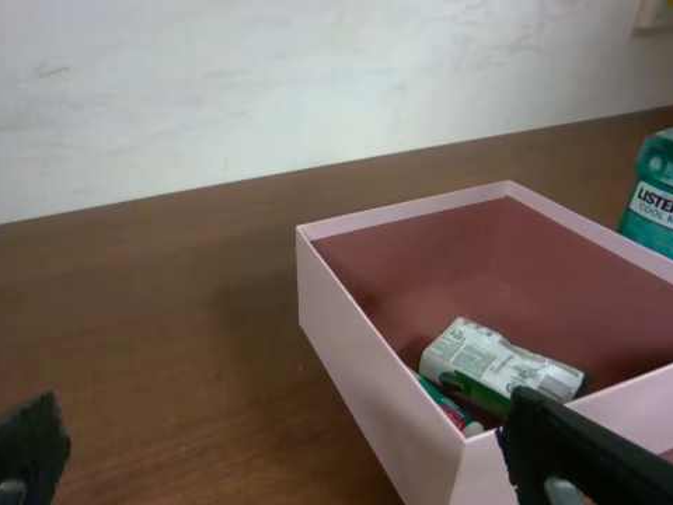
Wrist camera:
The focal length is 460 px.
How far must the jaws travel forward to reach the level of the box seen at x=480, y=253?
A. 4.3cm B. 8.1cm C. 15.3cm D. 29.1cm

D

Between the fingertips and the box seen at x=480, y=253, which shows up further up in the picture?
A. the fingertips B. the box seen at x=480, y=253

B

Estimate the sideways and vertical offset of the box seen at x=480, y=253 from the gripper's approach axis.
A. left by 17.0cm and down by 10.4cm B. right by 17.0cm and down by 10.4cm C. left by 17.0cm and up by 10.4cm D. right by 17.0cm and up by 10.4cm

B

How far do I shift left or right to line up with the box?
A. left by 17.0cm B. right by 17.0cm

B

